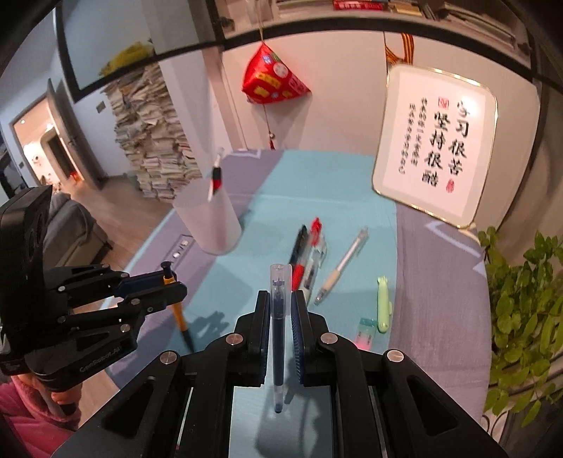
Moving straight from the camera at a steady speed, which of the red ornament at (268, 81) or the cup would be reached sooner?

the cup

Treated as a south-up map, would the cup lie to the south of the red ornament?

no

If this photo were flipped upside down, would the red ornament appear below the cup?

yes

